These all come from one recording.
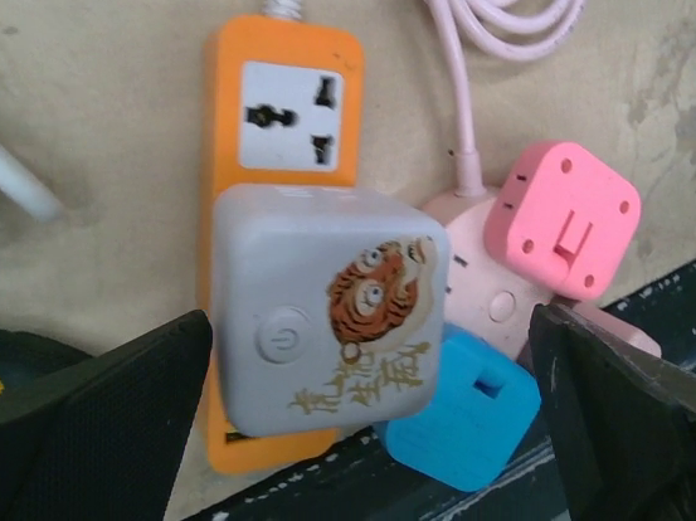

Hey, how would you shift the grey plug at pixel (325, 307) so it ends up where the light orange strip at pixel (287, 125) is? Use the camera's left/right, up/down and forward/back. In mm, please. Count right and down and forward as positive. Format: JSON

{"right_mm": -20, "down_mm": -52, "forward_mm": 49}

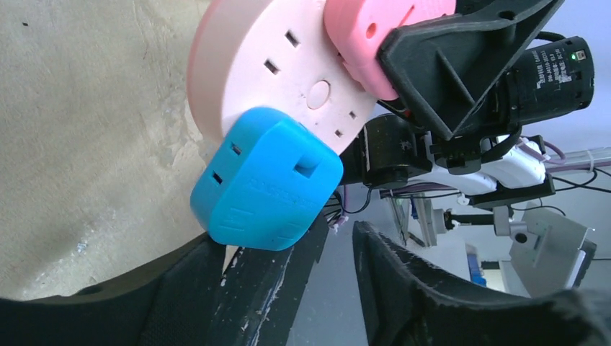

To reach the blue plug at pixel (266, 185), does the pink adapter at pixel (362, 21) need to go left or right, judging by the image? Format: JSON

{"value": "left"}

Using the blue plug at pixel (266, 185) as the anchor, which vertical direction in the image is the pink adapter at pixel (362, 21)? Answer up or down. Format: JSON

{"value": "up"}

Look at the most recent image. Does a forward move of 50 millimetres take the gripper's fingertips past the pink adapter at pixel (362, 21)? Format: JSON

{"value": true}

